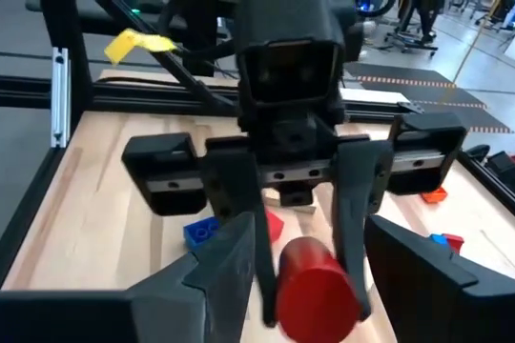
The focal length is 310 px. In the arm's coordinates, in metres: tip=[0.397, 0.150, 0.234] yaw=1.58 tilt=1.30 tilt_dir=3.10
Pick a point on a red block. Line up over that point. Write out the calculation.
Red block: pixel (315, 279)
Where the gripper would land: (307, 254)
Offset right in the picture ~ 0.002 m
Offset up in the picture ~ -0.012 m
Picture right, in the arm's axes = (cos(yaw), sin(yaw)) = (cos(1.58), sin(1.58)) = (-0.009, 1.000)
Picture up, in the arm's axes = (-sin(yaw), cos(yaw)) = (-1.000, -0.009)
Move = offset right * picture right + offset up * picture up = 0.002 * (-0.009, 1.000) + (-0.012) * (-1.000, -0.009) = (0.012, 0.002) m
Target = tip + move = (0.397, 0.150) + (0.012, 0.002) = (0.409, 0.152) m
Length of the move = sqrt(0.012**2 + 0.002**2) = 0.012 m
Lined up already (within 0.02 m)? 0.012 < 0.02, so yes
